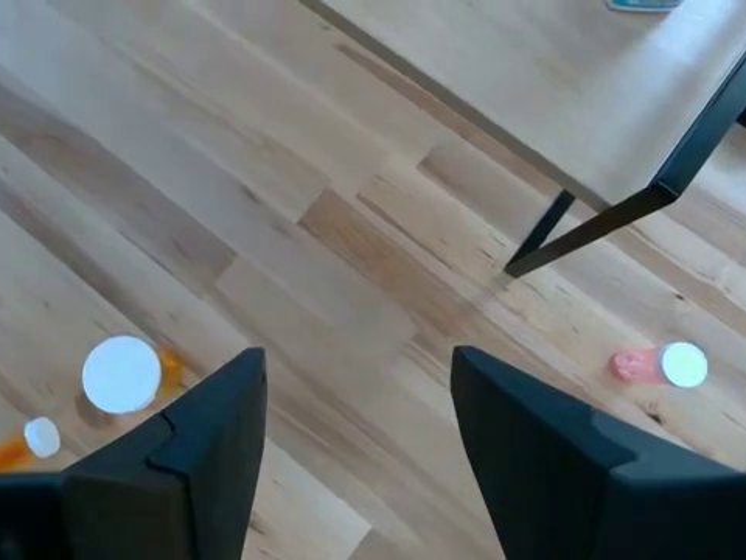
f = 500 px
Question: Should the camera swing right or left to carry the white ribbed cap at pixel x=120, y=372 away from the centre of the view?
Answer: right

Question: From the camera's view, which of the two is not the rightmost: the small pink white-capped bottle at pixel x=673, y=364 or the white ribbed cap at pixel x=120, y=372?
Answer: the white ribbed cap

